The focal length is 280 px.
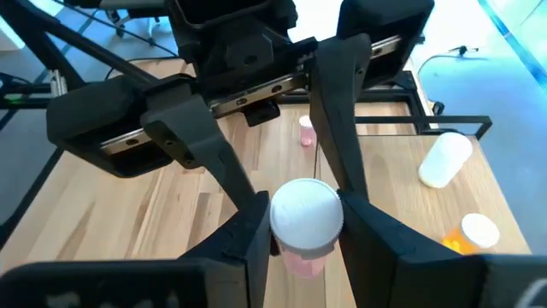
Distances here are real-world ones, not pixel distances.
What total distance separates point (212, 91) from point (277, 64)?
0.035m

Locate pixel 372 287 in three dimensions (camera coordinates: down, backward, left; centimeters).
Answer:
(3.5, -7.2, -2.4)

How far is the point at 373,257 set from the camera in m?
0.070

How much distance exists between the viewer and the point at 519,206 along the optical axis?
132.0cm

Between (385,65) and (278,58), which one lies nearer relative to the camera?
(278,58)

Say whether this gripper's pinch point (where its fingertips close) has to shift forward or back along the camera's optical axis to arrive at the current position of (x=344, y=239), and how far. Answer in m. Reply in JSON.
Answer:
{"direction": "back", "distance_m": 0.018}

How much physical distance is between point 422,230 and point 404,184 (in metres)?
0.055

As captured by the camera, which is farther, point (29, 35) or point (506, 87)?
point (506, 87)

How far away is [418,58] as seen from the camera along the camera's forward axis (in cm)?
200.2

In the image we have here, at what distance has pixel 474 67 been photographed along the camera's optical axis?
1.909 meters

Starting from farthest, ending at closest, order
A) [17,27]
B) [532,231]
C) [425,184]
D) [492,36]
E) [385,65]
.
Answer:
[492,36], [532,231], [17,27], [425,184], [385,65]

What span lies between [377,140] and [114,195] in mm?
461

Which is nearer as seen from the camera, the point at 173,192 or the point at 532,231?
the point at 173,192

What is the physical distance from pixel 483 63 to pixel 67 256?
244.1cm

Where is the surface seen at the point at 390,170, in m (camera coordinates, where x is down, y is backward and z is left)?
(0.019, -0.321, -0.129)

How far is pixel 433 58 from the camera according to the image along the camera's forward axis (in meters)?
1.990

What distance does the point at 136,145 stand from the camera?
0.152 meters

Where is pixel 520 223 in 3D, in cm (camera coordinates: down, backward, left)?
(32.2, -127.0, -112.0)

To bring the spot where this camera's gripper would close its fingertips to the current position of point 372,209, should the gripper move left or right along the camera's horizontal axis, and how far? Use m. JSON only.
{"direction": "right", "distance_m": 0.019}

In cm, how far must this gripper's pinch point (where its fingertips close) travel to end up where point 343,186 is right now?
3.4

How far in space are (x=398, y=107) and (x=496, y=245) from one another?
1.218 ft

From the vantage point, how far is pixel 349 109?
5.04 inches

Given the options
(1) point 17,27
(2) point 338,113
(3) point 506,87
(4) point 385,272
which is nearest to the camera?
(4) point 385,272

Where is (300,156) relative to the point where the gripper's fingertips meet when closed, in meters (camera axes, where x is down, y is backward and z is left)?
(-0.015, -0.419, -0.030)

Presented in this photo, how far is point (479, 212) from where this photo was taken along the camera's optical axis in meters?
0.285

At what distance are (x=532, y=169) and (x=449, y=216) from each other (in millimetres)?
1618

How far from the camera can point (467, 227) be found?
22.0 centimetres
